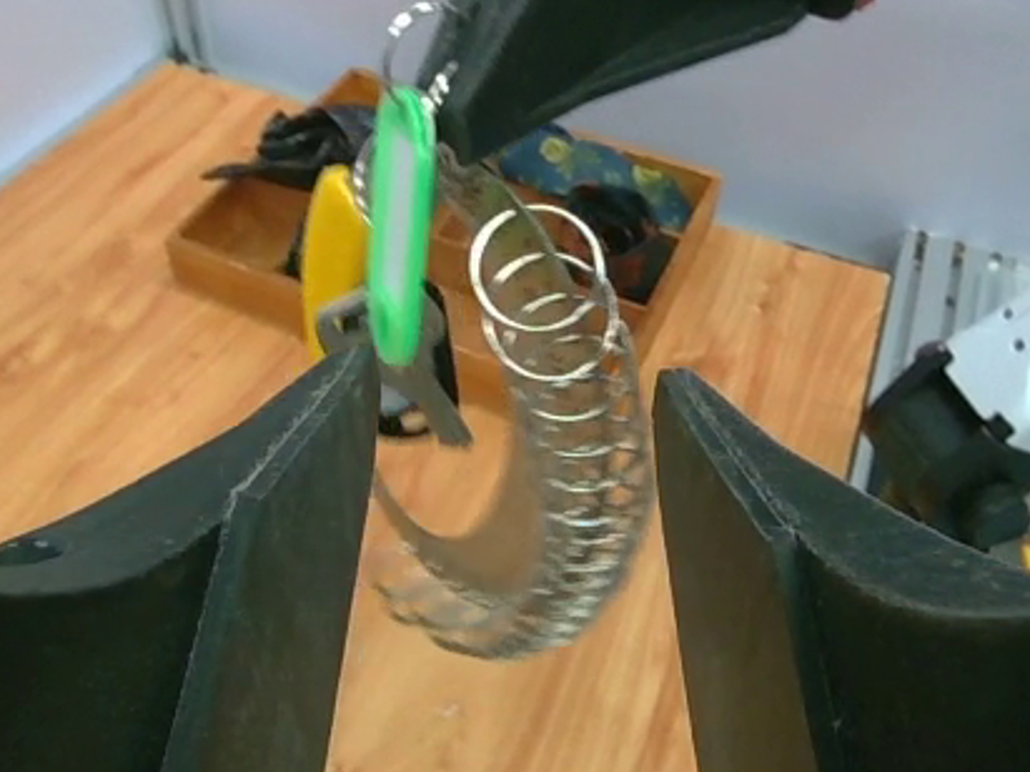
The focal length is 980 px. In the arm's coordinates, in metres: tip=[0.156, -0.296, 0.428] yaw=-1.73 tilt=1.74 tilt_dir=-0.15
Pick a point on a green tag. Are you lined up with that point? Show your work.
Green tag: at (404, 226)
Where the gripper would land if lowered straight down: below the image
Error right in the image ≈ -0.018 m
Error up in the image ≈ 0.022 m
Image right, in the arm's axes = (cos(yaw), sin(yaw)) = (cos(-1.73), sin(-1.73)) = (-0.159, -0.987)
Image up, in the arm's axes = (-sin(yaw), cos(yaw)) = (0.987, -0.159)
Move = error right · image right + error up · image up = -0.018 · (-0.159, -0.987) + 0.022 · (0.987, -0.159) = (0.025, 0.014) m
Goal = tip + move = (0.156, -0.296) + (0.025, 0.014) = (0.181, -0.282) m
Distance to move = √(0.025² + 0.014²) = 0.029 m
Lined up (within 0.02 m)? 0.029 ≥ 0.02, so no
